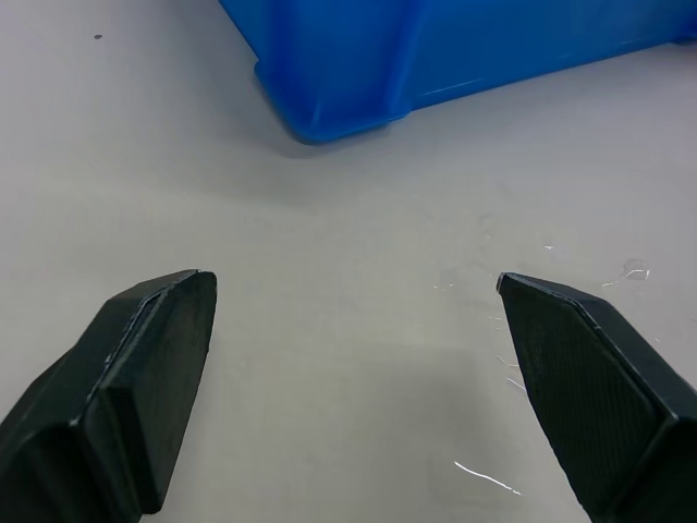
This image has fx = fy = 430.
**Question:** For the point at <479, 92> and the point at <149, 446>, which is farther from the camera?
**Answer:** The point at <479, 92>.

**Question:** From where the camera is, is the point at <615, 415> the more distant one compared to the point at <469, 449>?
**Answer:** No.

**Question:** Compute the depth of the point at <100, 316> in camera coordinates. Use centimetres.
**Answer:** 6.7cm.

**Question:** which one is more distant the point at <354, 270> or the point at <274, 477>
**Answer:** The point at <354, 270>.

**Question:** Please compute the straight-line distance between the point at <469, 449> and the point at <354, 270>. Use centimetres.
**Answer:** 6.1cm.

